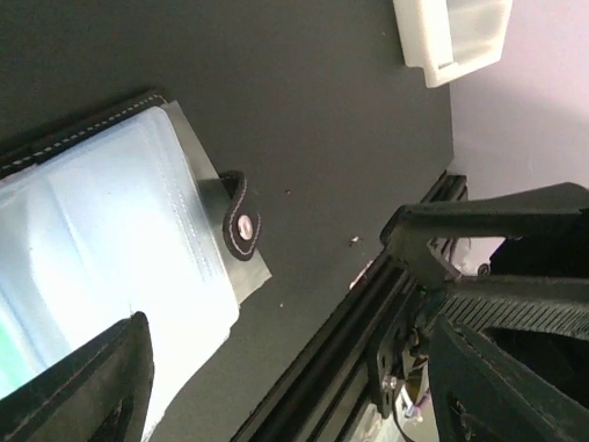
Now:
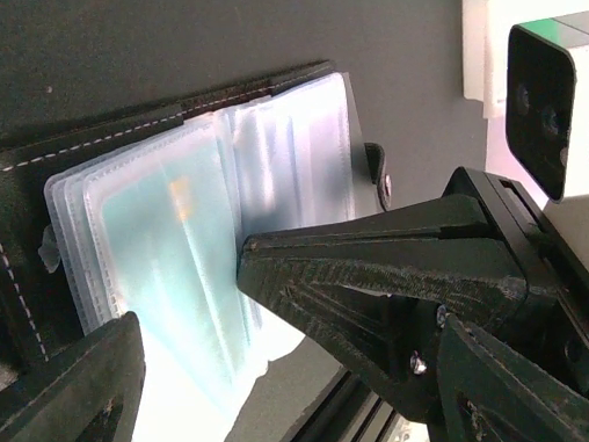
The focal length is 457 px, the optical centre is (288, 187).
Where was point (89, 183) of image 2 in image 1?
out of view
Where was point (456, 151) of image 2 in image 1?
[402, 127]
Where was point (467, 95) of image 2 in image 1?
[409, 63]
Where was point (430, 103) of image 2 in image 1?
[352, 87]
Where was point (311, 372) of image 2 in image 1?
[200, 439]
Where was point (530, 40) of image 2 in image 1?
moved
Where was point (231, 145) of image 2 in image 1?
out of view
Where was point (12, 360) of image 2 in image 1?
out of view
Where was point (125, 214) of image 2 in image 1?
out of view
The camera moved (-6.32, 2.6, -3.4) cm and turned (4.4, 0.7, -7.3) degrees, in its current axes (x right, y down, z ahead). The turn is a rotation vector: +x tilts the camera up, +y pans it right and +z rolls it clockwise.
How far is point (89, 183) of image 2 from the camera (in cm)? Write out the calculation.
Same point in image 1: out of view, so can't triangulate
Depth ≈ 9.3 cm
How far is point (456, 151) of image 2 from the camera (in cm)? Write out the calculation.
Same point in image 1: (402, 127)
Lens distortion: small
Without the rotation = (402, 127) rotated by (-4.4, -0.7, 7.3) degrees = (400, 177)
Disparity in x = 400 - 456 = -56 px
Pixels from centre = 400 - 288 = 112 px
Depth = (focal length × move right - pixels from centre × move ahead) / disparity = (457 × (-6.32) - 112 × (-3.4)) / (-56) = (-2888.24 - (-380.8)) / (-56) = -2507.44 / (-56) = 44.8 cm
